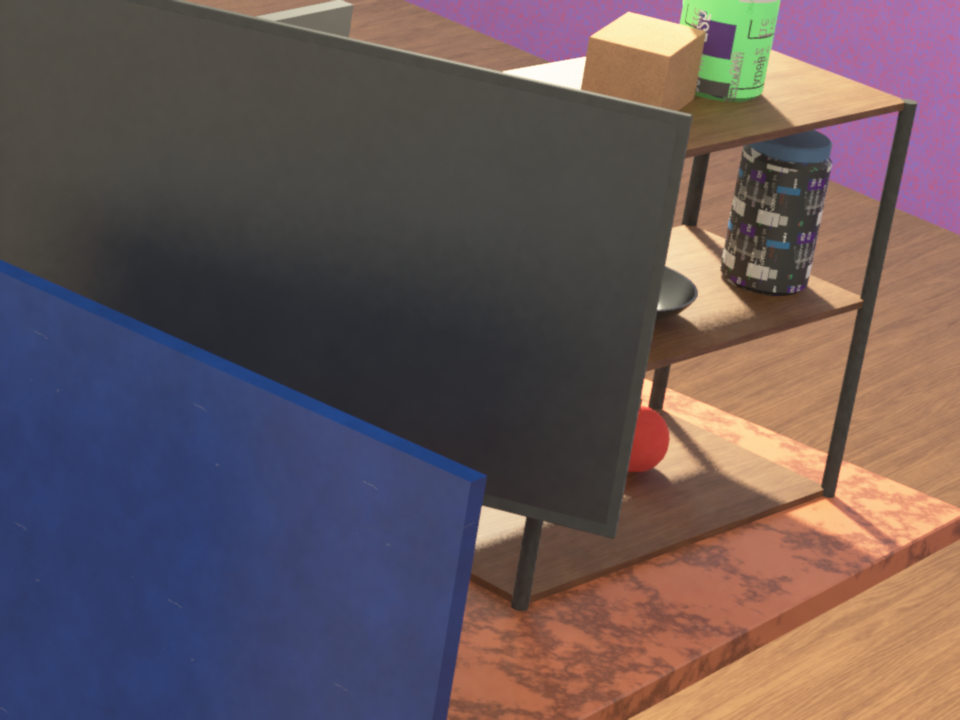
the box near (644, 61) camera depth (metres)	2.77
the monitor near (355, 227) camera depth (metres)	2.63
the jar near (777, 213) camera depth (metres)	2.99
the spot at (689, 671) camera depth (metres)	2.75
the spot at (307, 318) camera depth (metres)	2.67
the spot at (597, 698) camera depth (metres)	2.65
camera-to-spot at (643, 611) distance (metres)	2.82
the spot at (633, 181)-to-spot at (901, 584) depth gap (metres)	2.24
